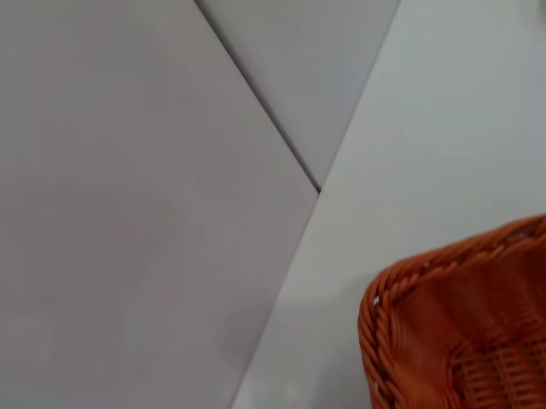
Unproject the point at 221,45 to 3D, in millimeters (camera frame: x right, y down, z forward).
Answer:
(-22, -77, 250)

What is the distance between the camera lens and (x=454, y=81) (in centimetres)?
39.0

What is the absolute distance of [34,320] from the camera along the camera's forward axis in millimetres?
200

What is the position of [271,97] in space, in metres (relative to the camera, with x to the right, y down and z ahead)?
(0.003, -0.063, 0.300)

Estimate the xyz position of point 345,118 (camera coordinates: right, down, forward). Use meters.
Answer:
(0.059, -0.068, 0.395)

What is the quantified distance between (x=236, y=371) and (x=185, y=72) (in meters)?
0.213

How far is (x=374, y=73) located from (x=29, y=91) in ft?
0.992

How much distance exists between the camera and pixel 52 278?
20.2 cm

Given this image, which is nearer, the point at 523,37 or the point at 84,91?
the point at 84,91

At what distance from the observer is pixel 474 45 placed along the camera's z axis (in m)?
0.396

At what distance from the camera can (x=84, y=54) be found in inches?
7.39

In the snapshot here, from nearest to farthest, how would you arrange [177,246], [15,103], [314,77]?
[15,103]
[177,246]
[314,77]

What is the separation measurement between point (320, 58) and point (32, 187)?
212 mm

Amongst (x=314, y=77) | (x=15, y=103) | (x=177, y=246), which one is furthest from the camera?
(x=314, y=77)

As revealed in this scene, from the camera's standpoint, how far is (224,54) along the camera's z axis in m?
0.253

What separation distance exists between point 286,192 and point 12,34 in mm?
212

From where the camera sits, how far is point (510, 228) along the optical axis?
0.262m

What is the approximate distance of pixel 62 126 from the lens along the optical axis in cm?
18.7

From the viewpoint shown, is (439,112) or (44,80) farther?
(439,112)

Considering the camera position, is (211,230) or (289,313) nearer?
(211,230)

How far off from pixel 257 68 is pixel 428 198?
0.515 feet

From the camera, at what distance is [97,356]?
238 mm
